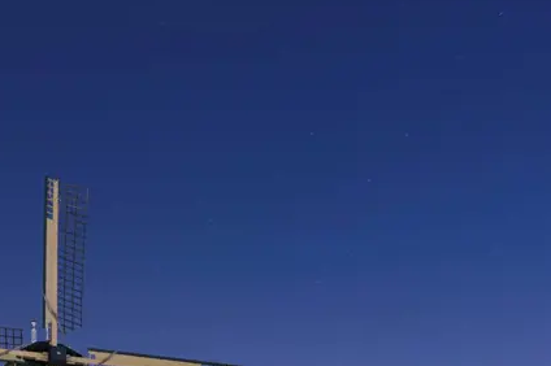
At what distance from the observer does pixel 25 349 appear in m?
44.6

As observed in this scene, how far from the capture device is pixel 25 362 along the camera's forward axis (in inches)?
1737

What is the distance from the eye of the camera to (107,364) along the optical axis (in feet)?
154

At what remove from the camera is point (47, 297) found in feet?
156

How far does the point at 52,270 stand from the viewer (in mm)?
48617

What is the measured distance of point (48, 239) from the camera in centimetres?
4961
